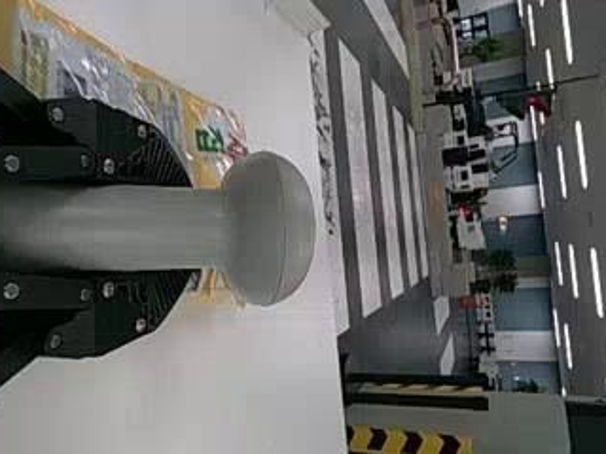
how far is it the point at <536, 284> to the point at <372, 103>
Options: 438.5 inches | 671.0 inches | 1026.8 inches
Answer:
438.5 inches
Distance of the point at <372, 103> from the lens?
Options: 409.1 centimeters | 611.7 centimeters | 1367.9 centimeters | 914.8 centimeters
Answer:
409.1 centimeters
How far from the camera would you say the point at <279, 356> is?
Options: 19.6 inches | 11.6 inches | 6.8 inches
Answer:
19.6 inches
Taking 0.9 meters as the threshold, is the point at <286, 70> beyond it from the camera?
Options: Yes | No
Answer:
No
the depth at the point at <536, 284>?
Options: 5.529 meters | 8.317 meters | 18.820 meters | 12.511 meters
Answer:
12.511 meters
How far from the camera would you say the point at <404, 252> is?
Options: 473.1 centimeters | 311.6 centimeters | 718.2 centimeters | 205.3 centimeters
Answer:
473.1 centimeters
